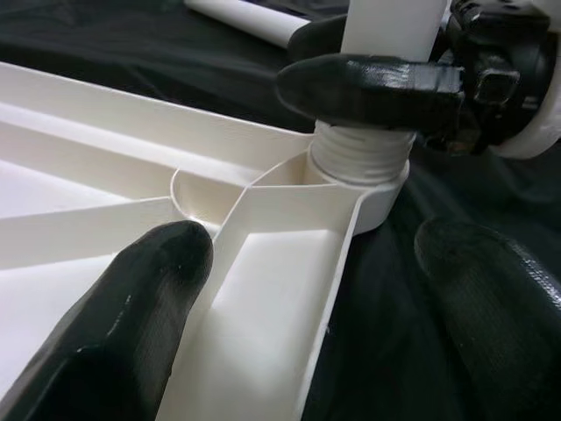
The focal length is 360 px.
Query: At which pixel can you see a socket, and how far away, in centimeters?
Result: (379, 206), 20.6 centimeters
